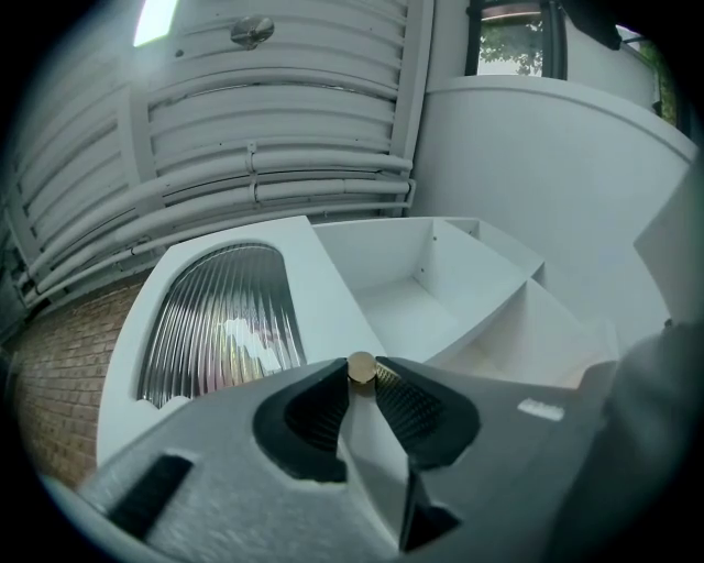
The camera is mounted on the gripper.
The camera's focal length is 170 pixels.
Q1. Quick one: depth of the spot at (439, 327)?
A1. Roughly 46.5 centimeters

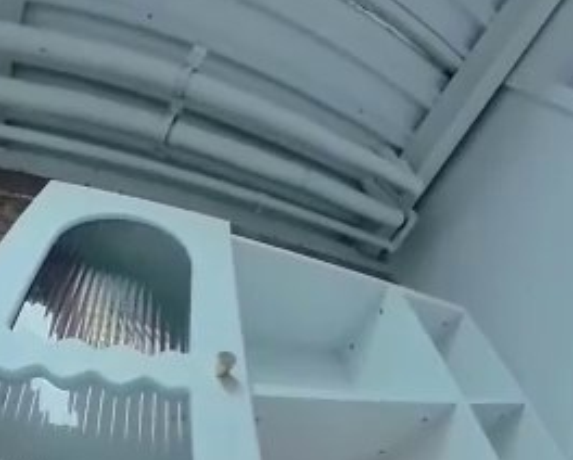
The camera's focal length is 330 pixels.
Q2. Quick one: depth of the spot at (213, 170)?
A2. Roughly 118.5 centimeters

